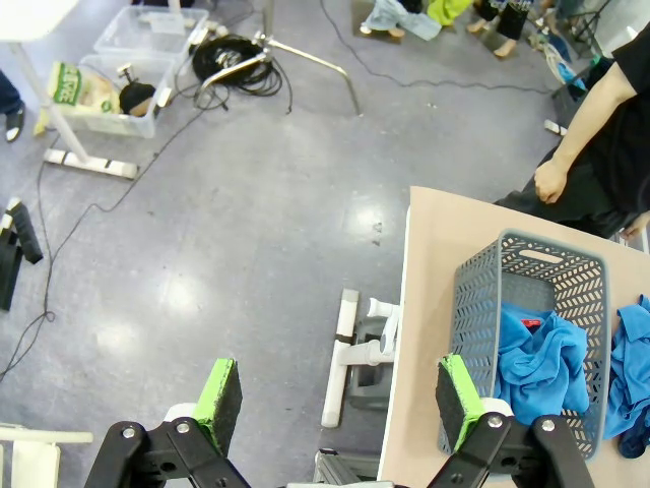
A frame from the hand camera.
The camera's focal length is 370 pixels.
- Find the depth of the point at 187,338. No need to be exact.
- 1.2 meters
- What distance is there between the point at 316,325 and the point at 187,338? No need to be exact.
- 0.5 meters
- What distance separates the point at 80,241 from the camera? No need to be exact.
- 1.3 meters
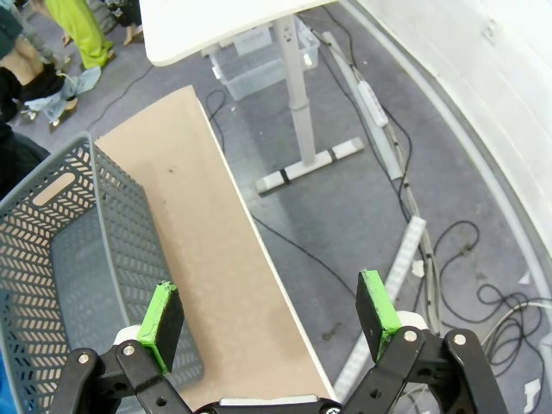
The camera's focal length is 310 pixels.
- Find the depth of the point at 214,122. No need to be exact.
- 1.5 meters
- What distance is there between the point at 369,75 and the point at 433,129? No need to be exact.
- 0.4 meters
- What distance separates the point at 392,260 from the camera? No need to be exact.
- 1.2 meters
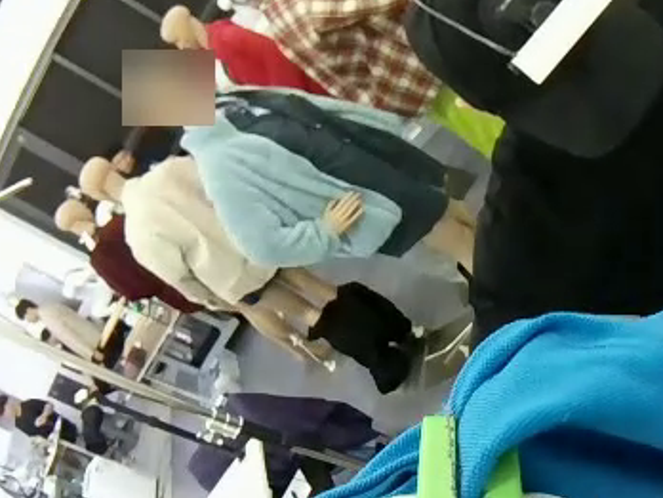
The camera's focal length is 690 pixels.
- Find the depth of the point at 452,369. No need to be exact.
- 2.9 meters
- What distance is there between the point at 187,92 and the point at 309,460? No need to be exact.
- 1.6 meters
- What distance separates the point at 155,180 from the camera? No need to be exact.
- 2.8 meters
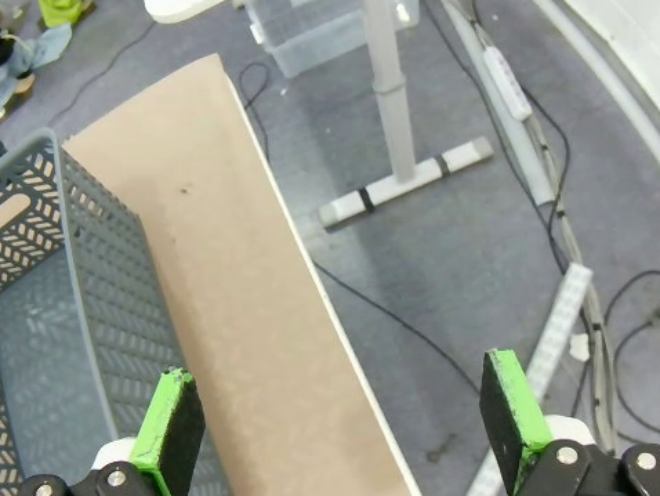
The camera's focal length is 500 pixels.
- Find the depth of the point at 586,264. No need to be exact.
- 1.2 meters
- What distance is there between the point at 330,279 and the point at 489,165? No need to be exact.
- 0.5 meters
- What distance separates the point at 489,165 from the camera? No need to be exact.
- 1.3 meters
